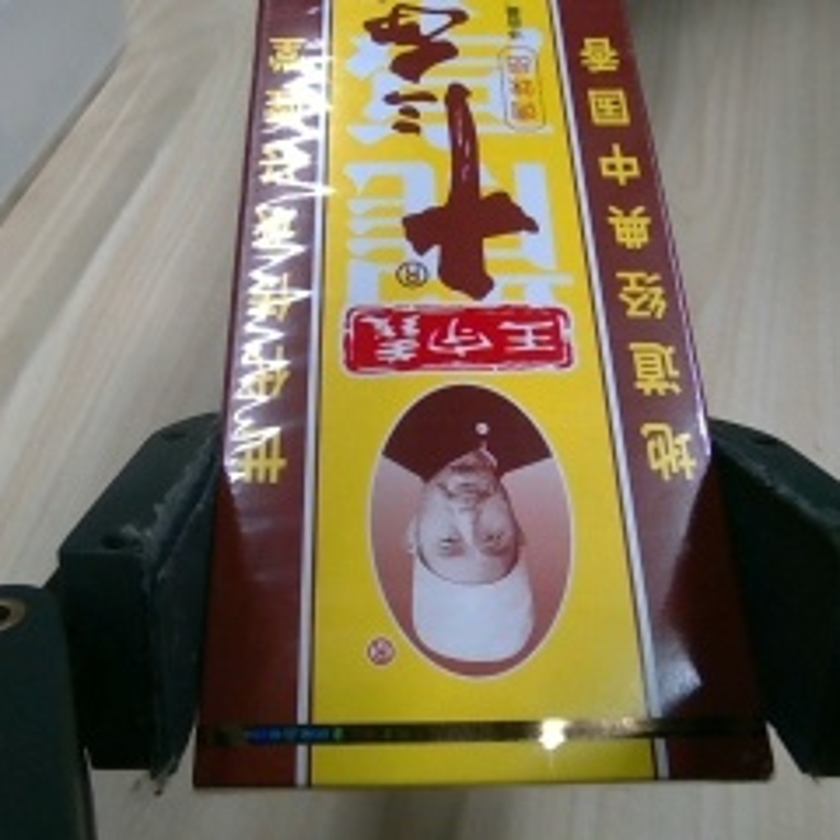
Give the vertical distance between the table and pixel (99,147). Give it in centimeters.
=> 0.0
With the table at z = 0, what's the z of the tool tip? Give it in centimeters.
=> 5.9
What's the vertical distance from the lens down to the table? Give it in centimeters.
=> 16.0
